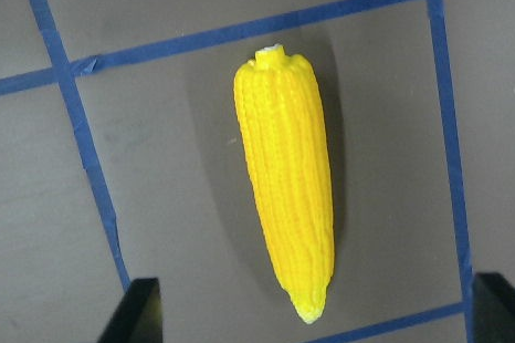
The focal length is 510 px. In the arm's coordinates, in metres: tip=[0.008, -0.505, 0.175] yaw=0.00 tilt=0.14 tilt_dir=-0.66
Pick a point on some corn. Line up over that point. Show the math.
Corn: at (284, 187)
Where the gripper would land: (271, 158)
Offset right in the image ~ 0.007 m
Offset up in the image ~ -0.018 m
Image right, in the arm's axes = (cos(yaw), sin(yaw)) = (cos(0.00), sin(0.00)) = (1.000, 0.000)
Image up, in the arm's axes = (-sin(yaw), cos(yaw)) = (0.000, 1.000)
Move = offset right * image right + offset up * image up = 0.007 * (1.000, 0.000) + (-0.018) * (0.000, 1.000) = (0.007, -0.018) m
New position = tip + move = (0.008, -0.505) + (0.007, -0.018) = (0.015, -0.523) m
Length of the move = sqrt(0.007**2 + (-0.018)**2) = 0.019 m
Lined up to begin with (within 0.02 m)? 0.019 < 0.02, so yes
